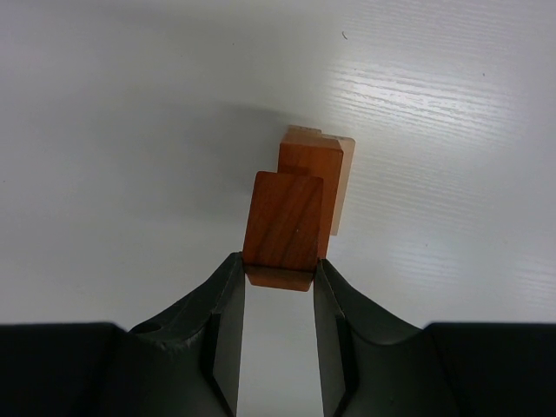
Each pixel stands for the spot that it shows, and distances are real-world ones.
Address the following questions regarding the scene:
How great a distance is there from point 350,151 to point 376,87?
4.8 cm

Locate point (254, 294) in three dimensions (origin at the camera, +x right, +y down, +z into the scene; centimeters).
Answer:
(-2.8, 7.4, 31.2)

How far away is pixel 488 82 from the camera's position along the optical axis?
235mm

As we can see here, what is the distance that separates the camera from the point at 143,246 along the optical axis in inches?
11.85

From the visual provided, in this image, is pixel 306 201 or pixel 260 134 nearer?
pixel 306 201

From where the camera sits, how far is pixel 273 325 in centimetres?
32.2

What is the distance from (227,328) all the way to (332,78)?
0.680ft

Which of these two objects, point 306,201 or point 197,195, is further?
point 197,195

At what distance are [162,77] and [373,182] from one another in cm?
17.7

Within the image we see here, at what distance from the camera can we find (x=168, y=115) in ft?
0.847

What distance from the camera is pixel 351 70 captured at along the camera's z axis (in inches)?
9.38

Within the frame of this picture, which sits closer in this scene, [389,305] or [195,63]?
[195,63]

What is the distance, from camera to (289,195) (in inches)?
5.45

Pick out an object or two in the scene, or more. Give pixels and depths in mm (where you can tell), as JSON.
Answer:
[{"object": "reddish-brown block", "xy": [281, 222], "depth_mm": 137}, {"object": "tan block", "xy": [345, 179]}]

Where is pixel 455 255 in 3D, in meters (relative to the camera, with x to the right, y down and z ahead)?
(0.143, 0.036, 0.284)

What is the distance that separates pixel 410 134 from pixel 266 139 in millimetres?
107

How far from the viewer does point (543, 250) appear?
0.908 ft

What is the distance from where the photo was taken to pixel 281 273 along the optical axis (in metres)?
0.135
